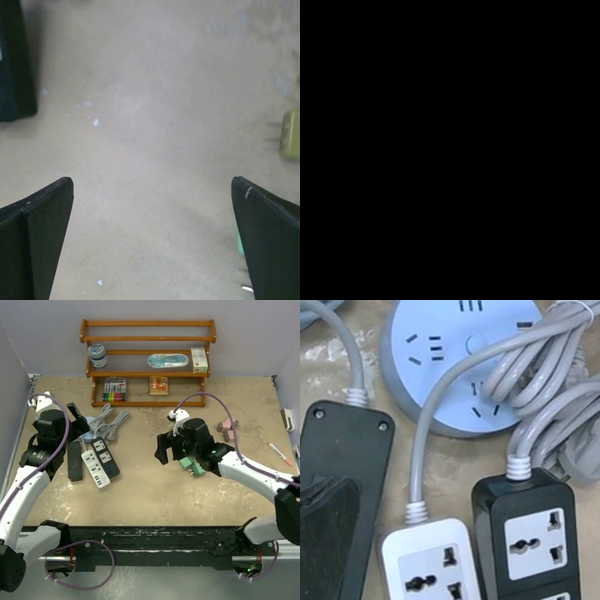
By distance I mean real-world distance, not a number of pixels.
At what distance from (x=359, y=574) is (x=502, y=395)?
12.4cm

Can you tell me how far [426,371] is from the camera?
32.4 cm

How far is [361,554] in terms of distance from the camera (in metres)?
0.310

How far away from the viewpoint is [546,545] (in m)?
0.290

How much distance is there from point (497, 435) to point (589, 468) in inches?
2.63

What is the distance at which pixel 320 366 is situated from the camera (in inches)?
13.82

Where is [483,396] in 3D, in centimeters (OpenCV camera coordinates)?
(2.0, -3.1, 31.4)

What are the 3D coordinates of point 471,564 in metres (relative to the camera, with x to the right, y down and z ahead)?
(0.013, 0.064, 0.315)

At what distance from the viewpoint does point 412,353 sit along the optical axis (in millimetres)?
322

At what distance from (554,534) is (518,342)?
108mm

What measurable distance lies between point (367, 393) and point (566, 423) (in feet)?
0.406

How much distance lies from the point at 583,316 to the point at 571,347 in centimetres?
2.4

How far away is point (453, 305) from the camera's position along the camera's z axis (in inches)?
13.06

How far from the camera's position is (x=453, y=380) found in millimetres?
308

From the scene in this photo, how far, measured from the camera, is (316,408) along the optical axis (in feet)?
1.045

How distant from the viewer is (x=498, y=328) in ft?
1.119

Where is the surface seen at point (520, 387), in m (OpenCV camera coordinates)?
(0.043, -0.037, 0.320)
